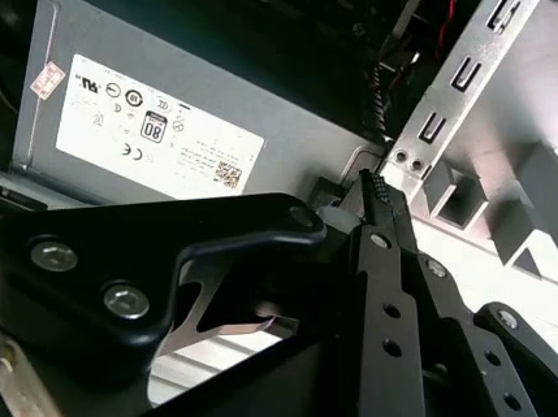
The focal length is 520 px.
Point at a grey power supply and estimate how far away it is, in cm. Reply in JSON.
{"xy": [172, 86], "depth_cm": 19.7}
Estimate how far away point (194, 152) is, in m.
0.211
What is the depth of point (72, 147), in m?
0.212
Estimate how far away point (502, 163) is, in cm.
37.1
